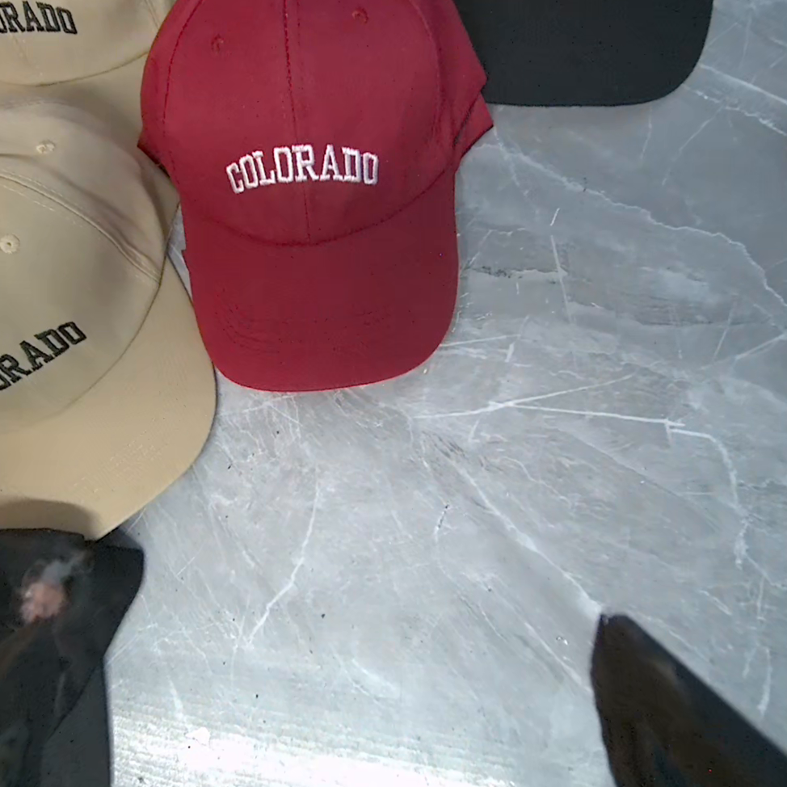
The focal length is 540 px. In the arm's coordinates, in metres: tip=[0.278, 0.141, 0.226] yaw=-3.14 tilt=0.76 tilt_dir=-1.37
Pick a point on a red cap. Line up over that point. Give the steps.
Red cap: at (313, 75)
Where the gripper would land: (401, 550)
Offset right in the image: about -0.030 m
Offset up in the image: about 0.205 m
Image right, in the arm's axes = (cos(yaw), sin(yaw)) = (cos(-3.14), sin(-3.14)) = (-1.000, -0.002)
Image up, in the arm's axes = (-sin(yaw), cos(yaw)) = (0.002, -1.000)
Move = offset right * image right + offset up * image up = -0.030 * (-1.000, -0.002) + 0.205 * (0.002, -1.000) = (0.030, -0.205) m
New position = tip + move = (0.278, 0.141) + (0.030, -0.205) = (0.308, -0.064) m
Distance to move = sqrt(0.030^2 + (-0.205)^2) = 0.207 m
Lined up already (within 0.02 m)? 0.207 >= 0.02, so no
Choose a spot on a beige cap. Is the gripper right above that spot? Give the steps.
Beige cap: at (28, 324)
Where the gripper would land: (401, 550)
Offset right in the image: about -0.195 m
Offset up in the image: about 0.109 m
Image right, in the arm's axes = (cos(yaw), sin(yaw)) = (cos(-3.14), sin(-3.14)) = (-1.000, -0.002)
Image up, in the arm's axes = (-sin(yaw), cos(yaw)) = (0.002, -1.000)
Move = offset right * image right + offset up * image up = -0.195 * (-1.000, -0.002) + 0.109 * (0.002, -1.000) = (0.195, -0.109) m
New position = tip + move = (0.278, 0.141) + (0.195, -0.109) = (0.473, 0.032) m
Distance to move = sqrt(0.195^2 + (-0.109)^2) = 0.223 m
Lined up (within 0.02 m)? 0.223 >= 0.02, so no
